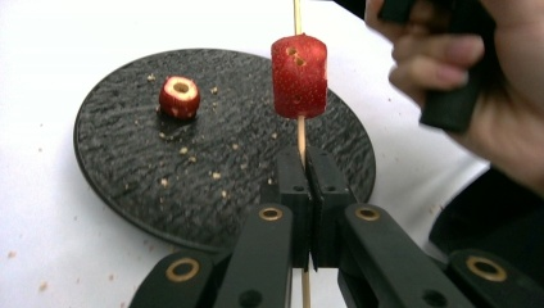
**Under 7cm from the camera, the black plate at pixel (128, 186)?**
no

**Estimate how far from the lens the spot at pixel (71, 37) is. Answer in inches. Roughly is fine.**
around 10in

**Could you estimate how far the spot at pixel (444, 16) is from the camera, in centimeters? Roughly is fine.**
around 15cm

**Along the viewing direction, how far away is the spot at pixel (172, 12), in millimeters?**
around 358mm

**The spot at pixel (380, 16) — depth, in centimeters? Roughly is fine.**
around 17cm

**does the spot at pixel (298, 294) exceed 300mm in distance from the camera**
no

